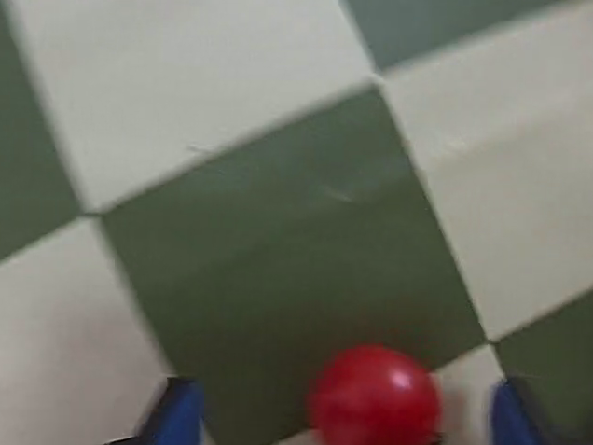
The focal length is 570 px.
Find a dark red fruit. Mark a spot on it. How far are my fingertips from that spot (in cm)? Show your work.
Where the fingertips would meet: pixel (341, 385), depth ≈ 13.1 cm
Dark red fruit: pixel (372, 409), depth ≈ 12.8 cm
Ahead = object depth - fingertip depth = 12.8 - 13.1 = -0.3 cm
Right of the fingertips ≈ 0.7 cm
Down from the fingertips ≈ 0.5 cm
Distance = √(ahead² + right² + down²) = √((-0.3)² + 0.7² + 0.5²) = 0.9 cm
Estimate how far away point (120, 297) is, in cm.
14.1
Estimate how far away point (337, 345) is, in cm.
14.8
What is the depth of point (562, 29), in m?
0.14
